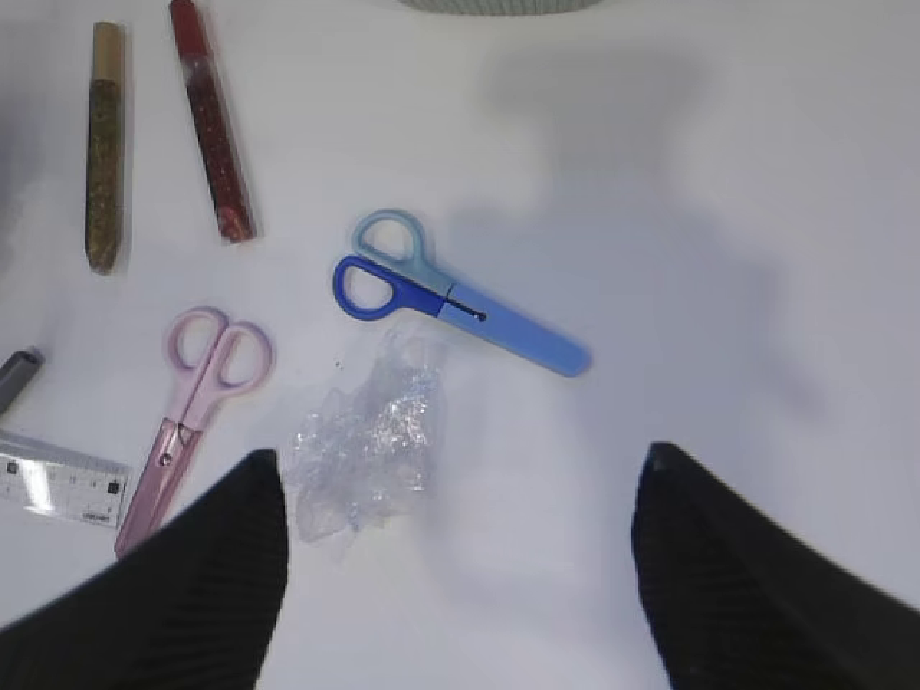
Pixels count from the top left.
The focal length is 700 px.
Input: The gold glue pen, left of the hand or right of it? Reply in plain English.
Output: Left, judging by the image.
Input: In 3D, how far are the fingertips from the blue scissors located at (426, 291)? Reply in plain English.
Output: It measures 20.3 cm.
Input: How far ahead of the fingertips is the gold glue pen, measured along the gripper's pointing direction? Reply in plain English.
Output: Roughly 26.1 cm ahead of the tips.
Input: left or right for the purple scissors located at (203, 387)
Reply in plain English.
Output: Left, I think.
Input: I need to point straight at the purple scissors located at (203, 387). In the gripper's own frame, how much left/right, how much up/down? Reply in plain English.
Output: Go 11.5 cm left and 9.3 cm down.
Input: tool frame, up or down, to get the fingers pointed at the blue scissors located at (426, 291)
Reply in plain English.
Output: Move the gripper down.
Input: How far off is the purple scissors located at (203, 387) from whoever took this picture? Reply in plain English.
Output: About 33.1 cm from the camera.
